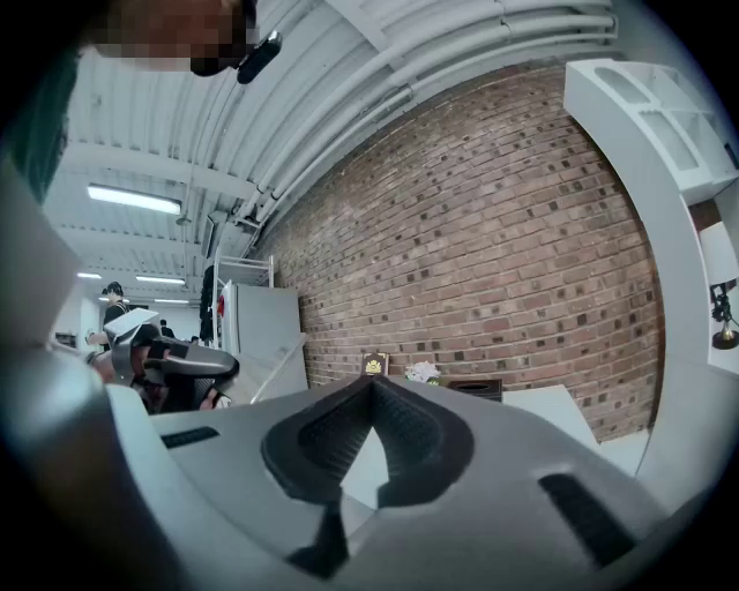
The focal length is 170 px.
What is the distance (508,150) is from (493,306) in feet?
2.49

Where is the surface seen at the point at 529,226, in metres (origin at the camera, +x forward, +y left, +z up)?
(0.554, -0.649, 0.264)

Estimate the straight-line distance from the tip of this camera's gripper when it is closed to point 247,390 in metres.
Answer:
0.14

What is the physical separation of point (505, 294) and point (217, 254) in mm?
2252

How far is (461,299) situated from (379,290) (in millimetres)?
452

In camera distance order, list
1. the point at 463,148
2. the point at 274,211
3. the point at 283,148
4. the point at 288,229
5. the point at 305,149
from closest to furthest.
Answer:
the point at 463,148 → the point at 283,148 → the point at 305,149 → the point at 288,229 → the point at 274,211

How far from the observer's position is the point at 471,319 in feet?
2.28

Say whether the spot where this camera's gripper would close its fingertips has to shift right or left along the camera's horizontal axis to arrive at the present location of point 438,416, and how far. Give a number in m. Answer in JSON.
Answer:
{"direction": "right", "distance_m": 0.034}

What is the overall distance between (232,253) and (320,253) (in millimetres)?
2371

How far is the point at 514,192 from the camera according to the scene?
582 mm

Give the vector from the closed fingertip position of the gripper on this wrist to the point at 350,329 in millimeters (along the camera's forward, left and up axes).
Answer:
(1023, 137, -205)

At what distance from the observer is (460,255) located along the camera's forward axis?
0.74 meters

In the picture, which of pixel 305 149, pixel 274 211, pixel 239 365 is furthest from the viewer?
pixel 274 211

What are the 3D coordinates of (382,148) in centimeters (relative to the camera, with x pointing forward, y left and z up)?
(104.9, -7.5, 102.2)

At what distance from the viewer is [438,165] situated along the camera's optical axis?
2.634 ft

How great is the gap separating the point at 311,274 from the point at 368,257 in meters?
0.64

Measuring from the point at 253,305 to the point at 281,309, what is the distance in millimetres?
224

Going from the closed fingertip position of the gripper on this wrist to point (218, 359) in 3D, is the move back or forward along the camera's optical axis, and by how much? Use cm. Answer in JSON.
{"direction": "forward", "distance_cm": 4.6}

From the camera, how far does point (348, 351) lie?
3.701 feet

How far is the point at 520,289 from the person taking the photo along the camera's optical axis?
1.902 ft

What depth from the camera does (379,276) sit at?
3.311ft

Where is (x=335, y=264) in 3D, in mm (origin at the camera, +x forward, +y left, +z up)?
(1254, 270, 188)

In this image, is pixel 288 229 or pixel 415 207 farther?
pixel 288 229

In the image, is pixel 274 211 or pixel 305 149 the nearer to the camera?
pixel 305 149

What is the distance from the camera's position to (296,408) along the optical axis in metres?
0.07

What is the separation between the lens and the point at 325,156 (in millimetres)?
1213

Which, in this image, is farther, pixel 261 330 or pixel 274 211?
pixel 274 211
